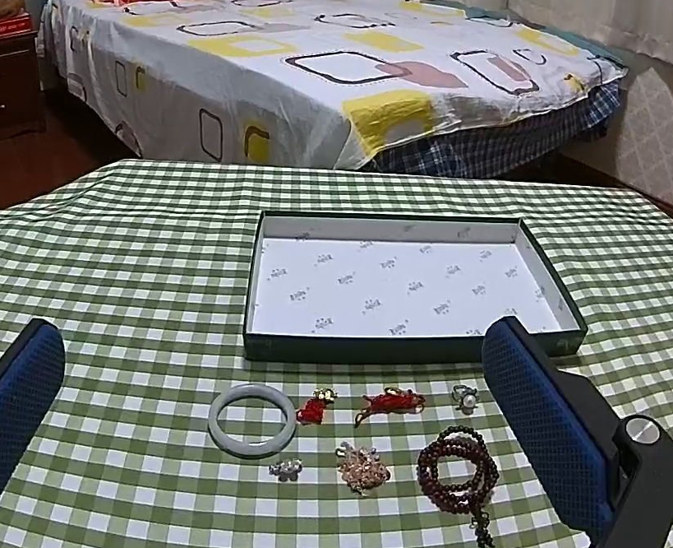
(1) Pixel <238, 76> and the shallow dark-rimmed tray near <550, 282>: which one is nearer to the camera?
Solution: The shallow dark-rimmed tray near <550, 282>.
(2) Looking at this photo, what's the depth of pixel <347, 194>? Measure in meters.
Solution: Roughly 0.747 meters.
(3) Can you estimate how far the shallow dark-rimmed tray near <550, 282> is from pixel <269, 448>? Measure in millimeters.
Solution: Roughly 354 millimeters.
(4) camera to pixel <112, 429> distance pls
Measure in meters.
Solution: Roughly 0.369 meters.
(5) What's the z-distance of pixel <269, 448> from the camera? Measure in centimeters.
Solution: Roughly 37.4 centimeters.
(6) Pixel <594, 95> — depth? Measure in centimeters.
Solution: Roughly 151.6 centimeters.
